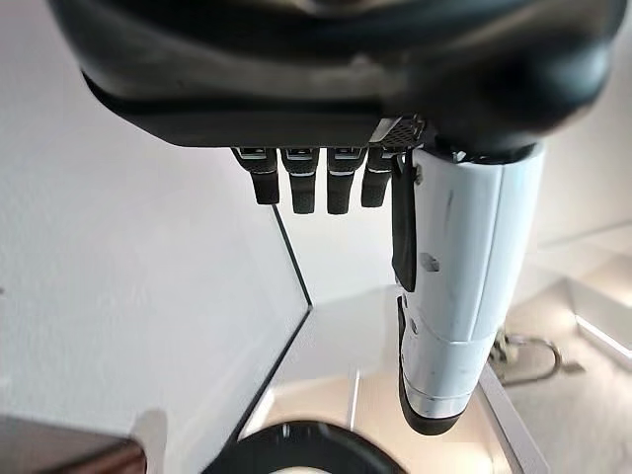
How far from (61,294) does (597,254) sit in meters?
1.483

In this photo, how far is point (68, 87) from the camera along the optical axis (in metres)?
0.647

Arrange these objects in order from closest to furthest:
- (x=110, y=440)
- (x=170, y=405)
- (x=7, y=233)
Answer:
(x=110, y=440), (x=7, y=233), (x=170, y=405)

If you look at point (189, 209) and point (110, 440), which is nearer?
point (110, 440)

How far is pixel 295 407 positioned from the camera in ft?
2.717

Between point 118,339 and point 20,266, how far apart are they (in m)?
0.207

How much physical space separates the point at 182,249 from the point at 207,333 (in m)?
0.229

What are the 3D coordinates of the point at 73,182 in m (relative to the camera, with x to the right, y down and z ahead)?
(-0.480, -0.095, 0.612)

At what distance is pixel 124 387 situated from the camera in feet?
1.989

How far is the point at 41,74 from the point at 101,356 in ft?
1.781

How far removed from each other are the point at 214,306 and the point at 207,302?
29 mm

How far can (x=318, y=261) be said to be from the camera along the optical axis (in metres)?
1.418

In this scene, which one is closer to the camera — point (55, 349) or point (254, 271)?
point (55, 349)

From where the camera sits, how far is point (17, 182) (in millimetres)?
528

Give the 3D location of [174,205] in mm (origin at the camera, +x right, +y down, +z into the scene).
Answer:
(-395, -68, 842)

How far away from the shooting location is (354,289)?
4.708 ft

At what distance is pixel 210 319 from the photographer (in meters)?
0.865

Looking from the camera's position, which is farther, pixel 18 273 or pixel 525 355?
pixel 525 355

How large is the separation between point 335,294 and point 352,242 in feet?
0.875

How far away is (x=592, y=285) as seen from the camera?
3.332ft

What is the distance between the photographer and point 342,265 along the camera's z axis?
4.616 feet

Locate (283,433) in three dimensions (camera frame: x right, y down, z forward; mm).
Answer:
(-52, 254, 406)

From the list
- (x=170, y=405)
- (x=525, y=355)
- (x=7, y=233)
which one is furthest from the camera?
(x=525, y=355)
